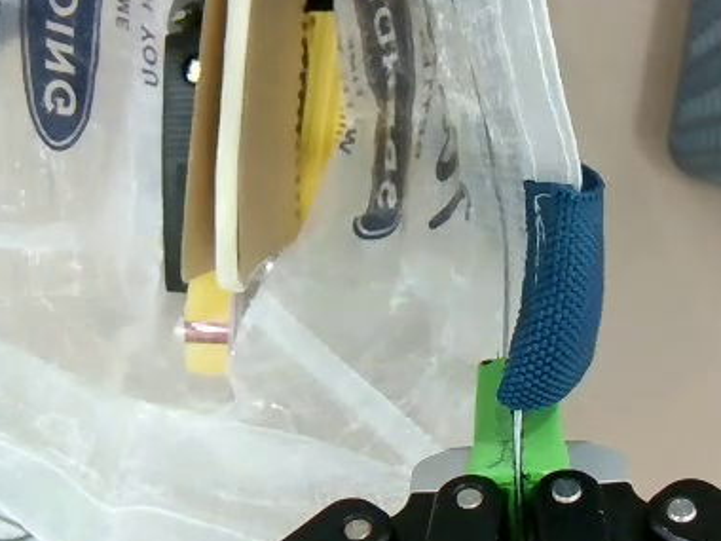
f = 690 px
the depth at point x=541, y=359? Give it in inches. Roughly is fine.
around 5 in

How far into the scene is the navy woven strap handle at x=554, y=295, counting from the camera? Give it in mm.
around 118 mm

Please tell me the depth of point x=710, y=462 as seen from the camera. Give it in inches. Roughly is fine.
around 14 in

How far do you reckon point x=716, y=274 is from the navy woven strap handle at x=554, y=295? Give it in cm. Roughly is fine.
around 27 cm

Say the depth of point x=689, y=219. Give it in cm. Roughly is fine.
around 33 cm

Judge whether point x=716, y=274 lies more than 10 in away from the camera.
yes

